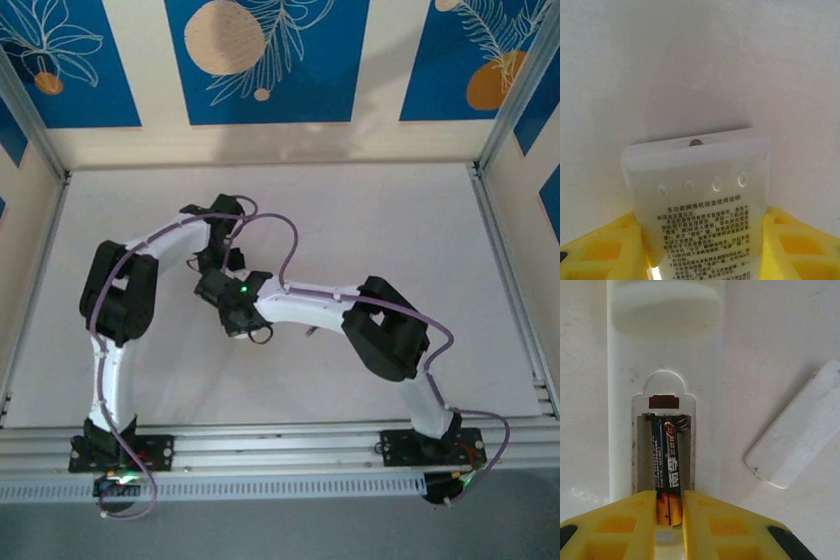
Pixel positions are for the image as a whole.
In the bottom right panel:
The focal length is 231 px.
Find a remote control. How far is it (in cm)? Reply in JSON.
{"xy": [665, 366], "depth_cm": 9.0}
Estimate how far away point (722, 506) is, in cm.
7.6
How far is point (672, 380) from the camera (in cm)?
9.0
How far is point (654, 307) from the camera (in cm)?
8.9
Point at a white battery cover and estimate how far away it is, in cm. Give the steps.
Position in the image: (802, 432)
Edge pixels: (788, 405), (827, 441)
Size in the image = sqrt((827 - 788)**2 + (441 - 405)**2) = 53 px
Real size ~ 2.5 cm
Depth = focal length * real size / size in the image = 231 * 2.5 / 53 = 10.9 cm
